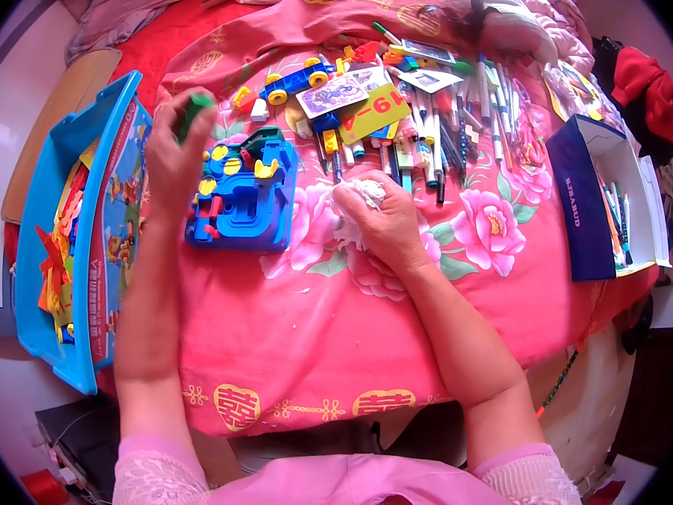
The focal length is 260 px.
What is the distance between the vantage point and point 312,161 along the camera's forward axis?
0.314 m

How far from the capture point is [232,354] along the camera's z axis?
0.905ft

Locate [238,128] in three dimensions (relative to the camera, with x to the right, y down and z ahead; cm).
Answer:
(-14.3, -18.2, 32.8)

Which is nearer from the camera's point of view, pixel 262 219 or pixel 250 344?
pixel 262 219

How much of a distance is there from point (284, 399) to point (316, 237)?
19.6cm

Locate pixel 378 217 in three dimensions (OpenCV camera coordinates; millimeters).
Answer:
(40, -34, 248)

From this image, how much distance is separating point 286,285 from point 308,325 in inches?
2.07

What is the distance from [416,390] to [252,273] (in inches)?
9.53

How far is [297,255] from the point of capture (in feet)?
0.969

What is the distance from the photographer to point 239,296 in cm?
28.3

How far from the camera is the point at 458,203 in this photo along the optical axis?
0.971 feet

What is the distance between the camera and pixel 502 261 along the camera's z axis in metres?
0.283

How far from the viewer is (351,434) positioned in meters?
0.651

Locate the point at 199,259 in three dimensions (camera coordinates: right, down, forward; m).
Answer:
(-0.172, 0.010, 0.294)

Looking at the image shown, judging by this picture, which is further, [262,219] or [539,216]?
[539,216]

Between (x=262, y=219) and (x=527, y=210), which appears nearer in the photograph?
(x=262, y=219)

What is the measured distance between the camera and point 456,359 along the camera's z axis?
0.238 m

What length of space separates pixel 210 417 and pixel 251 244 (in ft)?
0.813

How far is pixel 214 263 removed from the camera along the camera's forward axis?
29.4 cm

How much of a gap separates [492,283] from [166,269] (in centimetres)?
37.5

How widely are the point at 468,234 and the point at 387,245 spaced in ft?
0.389
